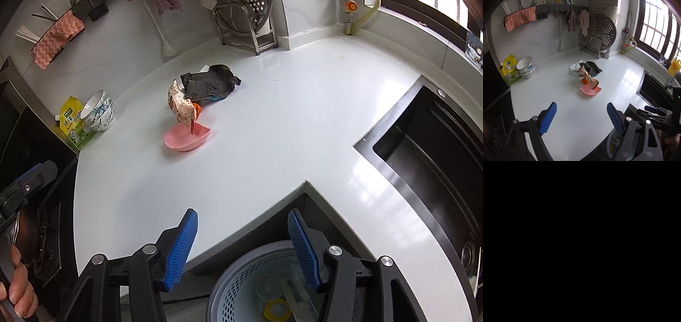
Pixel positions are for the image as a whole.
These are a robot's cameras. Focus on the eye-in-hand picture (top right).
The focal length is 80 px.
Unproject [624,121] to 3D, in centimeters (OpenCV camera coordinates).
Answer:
(4.8, 4.4, 6.8)

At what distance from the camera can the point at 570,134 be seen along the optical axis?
8.79 inches

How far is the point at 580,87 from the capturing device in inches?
14.77

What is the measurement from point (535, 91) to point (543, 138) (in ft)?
0.76

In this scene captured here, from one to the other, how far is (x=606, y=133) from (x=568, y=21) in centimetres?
65.6

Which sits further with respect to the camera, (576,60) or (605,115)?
(576,60)

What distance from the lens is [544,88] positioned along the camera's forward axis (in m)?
0.35

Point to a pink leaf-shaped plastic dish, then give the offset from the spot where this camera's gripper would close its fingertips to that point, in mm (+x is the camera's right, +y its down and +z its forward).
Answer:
(590, 90), offset (39, 4, 228)

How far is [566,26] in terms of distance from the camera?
444 mm

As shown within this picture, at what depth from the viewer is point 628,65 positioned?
0.57 m

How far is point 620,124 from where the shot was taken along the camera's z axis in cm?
6.6

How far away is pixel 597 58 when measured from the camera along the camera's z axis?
1.932 ft

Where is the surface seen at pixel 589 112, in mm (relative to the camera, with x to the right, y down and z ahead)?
(30, 117, 289)

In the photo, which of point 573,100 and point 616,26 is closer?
point 573,100

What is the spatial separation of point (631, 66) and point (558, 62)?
62.5cm

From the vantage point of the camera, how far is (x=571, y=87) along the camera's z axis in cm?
37.1

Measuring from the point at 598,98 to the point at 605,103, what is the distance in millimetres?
40

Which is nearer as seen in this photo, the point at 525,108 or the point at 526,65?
the point at 525,108

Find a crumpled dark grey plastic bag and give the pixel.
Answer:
(592, 68)
